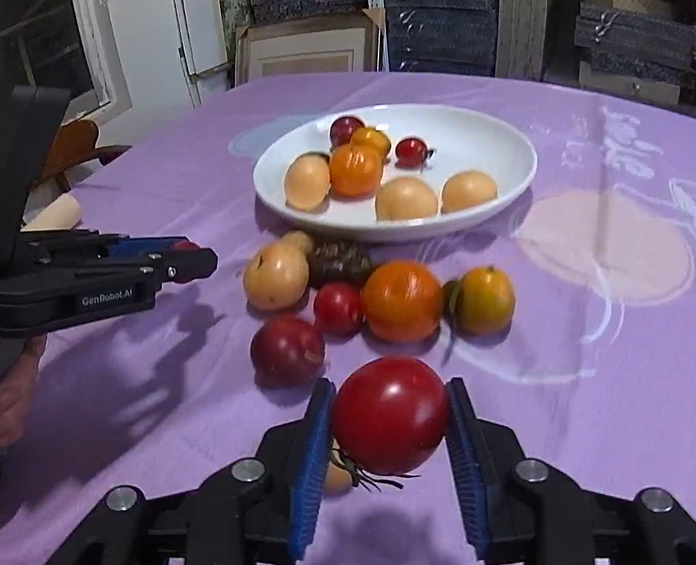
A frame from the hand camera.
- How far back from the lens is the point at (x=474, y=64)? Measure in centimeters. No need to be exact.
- 126 centimetres.
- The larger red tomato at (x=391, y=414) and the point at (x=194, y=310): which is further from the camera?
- The point at (x=194, y=310).
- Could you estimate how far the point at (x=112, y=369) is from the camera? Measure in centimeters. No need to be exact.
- 26 centimetres.
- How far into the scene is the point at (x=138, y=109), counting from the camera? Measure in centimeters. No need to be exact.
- 133 centimetres.
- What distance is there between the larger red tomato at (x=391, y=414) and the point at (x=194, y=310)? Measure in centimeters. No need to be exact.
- 23 centimetres.
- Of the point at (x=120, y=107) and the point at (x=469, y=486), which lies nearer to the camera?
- The point at (x=469, y=486).
